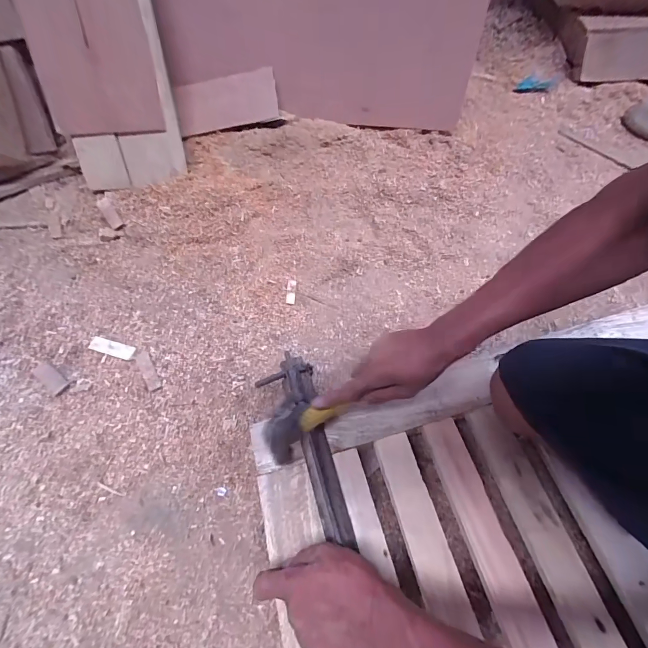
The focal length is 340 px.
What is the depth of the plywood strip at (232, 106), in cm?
70.3
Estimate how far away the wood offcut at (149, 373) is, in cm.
61.2
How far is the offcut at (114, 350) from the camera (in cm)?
63.6
